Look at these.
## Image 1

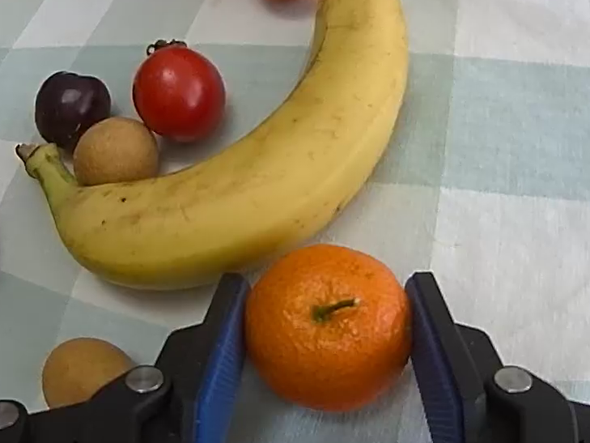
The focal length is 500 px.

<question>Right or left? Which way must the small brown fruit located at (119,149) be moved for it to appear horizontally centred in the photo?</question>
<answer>right</answer>
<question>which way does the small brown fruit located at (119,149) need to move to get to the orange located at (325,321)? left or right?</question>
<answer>right</answer>
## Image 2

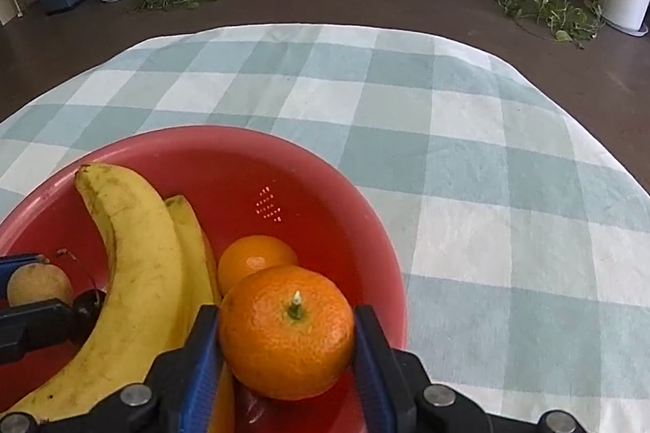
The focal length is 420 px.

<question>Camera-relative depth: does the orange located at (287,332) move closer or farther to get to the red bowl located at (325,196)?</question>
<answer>farther</answer>
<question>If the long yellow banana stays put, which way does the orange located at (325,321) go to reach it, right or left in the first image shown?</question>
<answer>left</answer>
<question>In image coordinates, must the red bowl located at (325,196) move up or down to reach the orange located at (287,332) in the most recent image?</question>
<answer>down</answer>
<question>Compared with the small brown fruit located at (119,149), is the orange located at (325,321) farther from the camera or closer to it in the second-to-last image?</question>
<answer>closer</answer>
